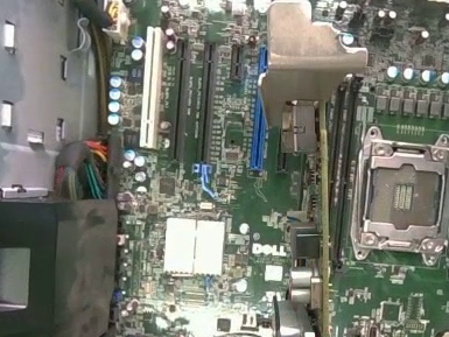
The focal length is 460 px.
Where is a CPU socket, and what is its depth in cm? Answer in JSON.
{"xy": [402, 178], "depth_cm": 35.4}
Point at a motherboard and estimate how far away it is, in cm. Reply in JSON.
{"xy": [214, 195], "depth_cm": 35.1}
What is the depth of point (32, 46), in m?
0.25
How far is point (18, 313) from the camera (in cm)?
22.8
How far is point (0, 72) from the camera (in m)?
0.22
